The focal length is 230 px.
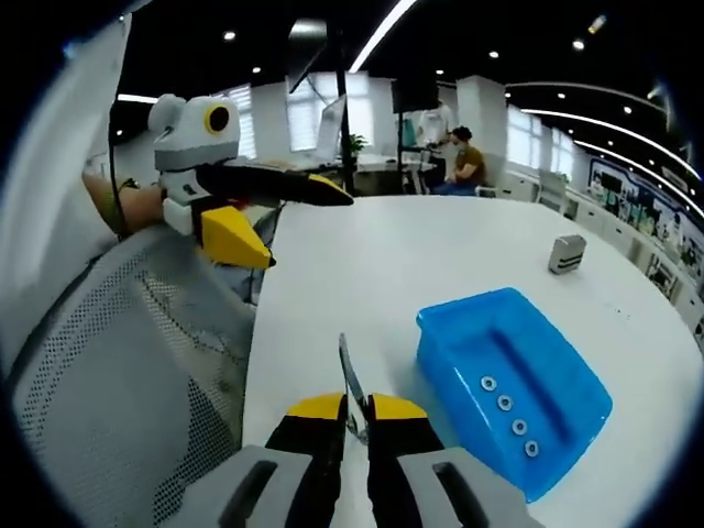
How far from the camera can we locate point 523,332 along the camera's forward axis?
0.595 feet

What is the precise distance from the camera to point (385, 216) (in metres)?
0.55

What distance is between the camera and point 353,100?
321.5cm

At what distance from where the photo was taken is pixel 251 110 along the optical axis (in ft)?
9.98

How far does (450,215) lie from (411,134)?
143.0 cm

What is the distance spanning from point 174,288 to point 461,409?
256mm

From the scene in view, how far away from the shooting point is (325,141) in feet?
2.54

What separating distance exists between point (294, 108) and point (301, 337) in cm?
444.1

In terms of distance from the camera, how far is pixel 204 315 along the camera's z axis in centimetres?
19.2

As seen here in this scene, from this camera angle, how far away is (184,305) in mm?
173

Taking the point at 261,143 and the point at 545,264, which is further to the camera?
the point at 261,143

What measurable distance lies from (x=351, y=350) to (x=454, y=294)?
15.7 cm

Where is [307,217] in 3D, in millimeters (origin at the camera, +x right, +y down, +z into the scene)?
(-119, -159, 559)

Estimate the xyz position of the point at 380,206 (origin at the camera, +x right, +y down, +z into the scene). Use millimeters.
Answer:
(69, -207, 623)

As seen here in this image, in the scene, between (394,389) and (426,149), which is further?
(426,149)

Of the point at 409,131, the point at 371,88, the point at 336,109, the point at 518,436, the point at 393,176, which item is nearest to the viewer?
the point at 518,436

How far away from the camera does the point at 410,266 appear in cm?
34.3
